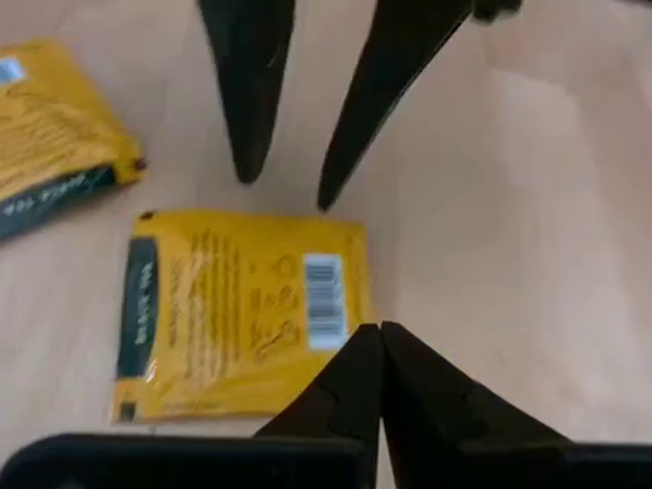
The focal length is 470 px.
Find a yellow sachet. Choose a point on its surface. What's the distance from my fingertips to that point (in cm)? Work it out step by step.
Where the fingertips would meet: at (372, 345), depth ≈ 11.0 cm
Yellow sachet: at (245, 302), depth ≈ 13.9 cm
Forward = object depth − fingertip depth = 13.9 − 11.0 = 2.9 cm
Right of the fingertips ≈ -3.5 cm
Down from the fingertips ≈ -0.8 cm
Total distance = √(forward² + right² + down²) = √(2.9² + (-3.5)² + (-0.8)²) = 4.6 cm
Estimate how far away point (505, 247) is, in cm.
17.8
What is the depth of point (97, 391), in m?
0.12
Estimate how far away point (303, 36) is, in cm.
21.2
